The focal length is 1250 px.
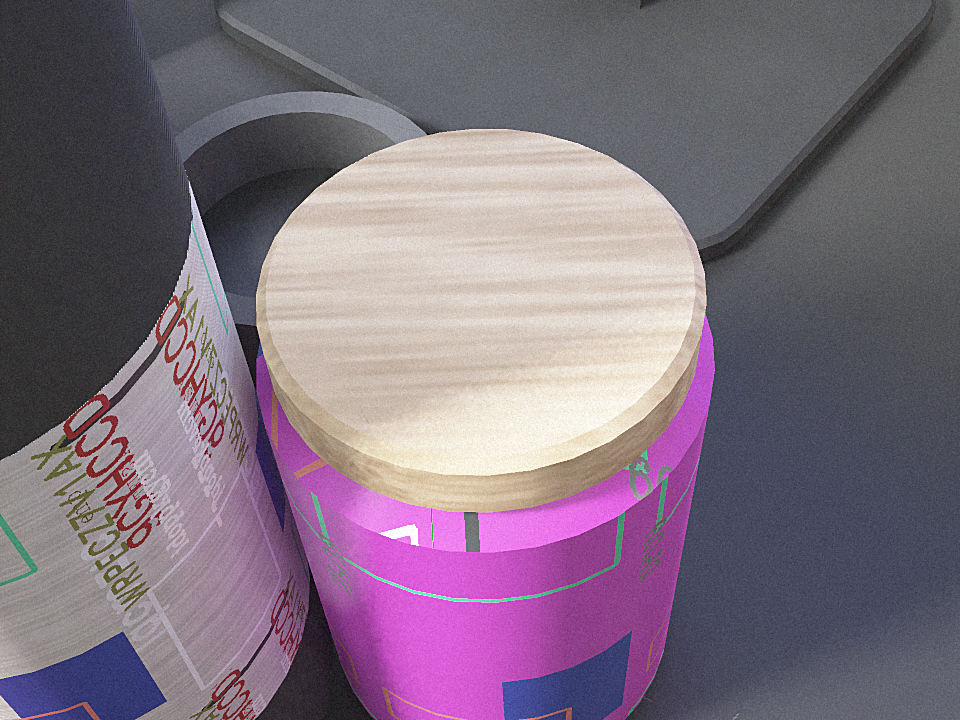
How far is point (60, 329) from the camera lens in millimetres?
153

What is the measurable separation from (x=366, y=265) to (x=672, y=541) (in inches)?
3.09

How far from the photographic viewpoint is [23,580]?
0.178 m

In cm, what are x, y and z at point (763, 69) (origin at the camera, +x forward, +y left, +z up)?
(41.5, -9.4, 9.7)

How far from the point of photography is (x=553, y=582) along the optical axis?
0.211 m

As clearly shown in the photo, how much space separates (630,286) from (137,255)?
0.266 feet

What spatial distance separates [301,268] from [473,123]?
20.6cm

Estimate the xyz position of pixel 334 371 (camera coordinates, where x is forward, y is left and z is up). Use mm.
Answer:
(197, 23, -2)

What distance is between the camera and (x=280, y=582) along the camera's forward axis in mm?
245

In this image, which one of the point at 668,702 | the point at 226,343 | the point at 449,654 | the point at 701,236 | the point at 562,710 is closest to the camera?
the point at 226,343

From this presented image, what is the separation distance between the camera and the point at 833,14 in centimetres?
43.0

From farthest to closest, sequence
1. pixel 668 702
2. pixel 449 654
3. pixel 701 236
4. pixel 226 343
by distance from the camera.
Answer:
pixel 701 236
pixel 668 702
pixel 449 654
pixel 226 343

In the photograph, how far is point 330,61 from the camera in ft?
1.399

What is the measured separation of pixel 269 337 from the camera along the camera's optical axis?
7.95 inches

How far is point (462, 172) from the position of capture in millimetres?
222

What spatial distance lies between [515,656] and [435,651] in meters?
0.015

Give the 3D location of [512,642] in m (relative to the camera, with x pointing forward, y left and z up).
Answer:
(0.227, -0.006, -0.051)

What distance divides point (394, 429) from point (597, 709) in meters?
0.108

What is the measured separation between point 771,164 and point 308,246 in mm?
216

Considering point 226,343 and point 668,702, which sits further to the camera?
point 668,702

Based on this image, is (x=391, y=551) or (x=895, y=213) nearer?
(x=391, y=551)

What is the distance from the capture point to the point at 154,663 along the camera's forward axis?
0.214 m

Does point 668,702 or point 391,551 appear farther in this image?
point 668,702
